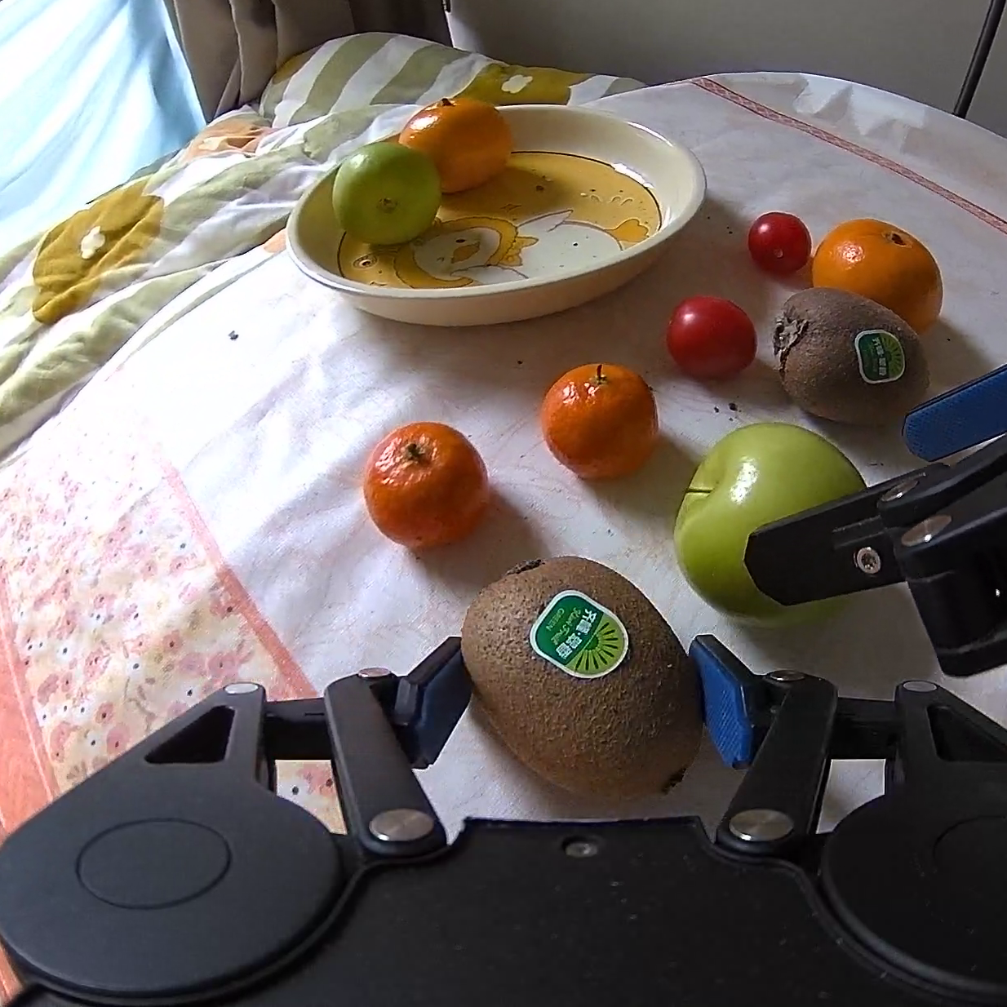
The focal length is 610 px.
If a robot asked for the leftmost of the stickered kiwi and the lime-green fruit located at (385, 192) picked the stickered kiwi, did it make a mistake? Yes.
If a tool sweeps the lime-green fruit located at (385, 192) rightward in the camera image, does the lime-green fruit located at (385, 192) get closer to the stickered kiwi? Yes.
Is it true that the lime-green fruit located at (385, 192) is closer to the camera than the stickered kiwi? No.
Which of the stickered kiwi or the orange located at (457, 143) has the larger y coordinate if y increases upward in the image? The orange.
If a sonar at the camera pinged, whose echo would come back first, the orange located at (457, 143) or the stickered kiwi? The stickered kiwi.
